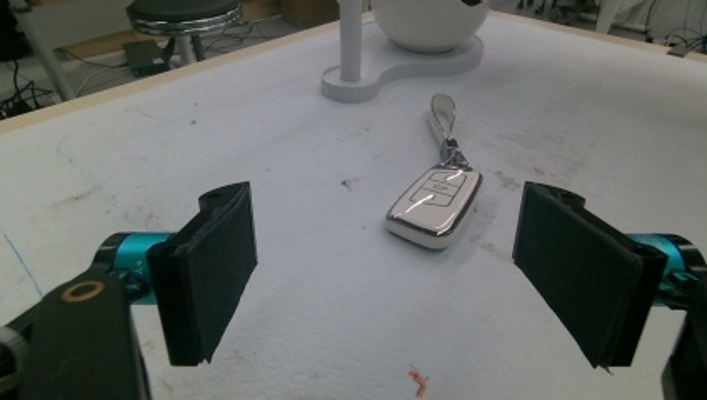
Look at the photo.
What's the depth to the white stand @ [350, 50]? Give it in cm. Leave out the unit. 33.3
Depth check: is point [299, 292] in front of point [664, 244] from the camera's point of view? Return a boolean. False
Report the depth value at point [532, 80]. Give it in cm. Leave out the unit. 39.5
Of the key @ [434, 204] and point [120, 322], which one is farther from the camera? key @ [434, 204]
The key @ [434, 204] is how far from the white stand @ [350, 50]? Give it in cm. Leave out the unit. 19.3
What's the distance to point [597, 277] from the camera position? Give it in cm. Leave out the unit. 7.6
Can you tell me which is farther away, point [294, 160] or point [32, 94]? point [32, 94]
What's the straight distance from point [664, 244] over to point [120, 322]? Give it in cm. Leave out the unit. 10.7
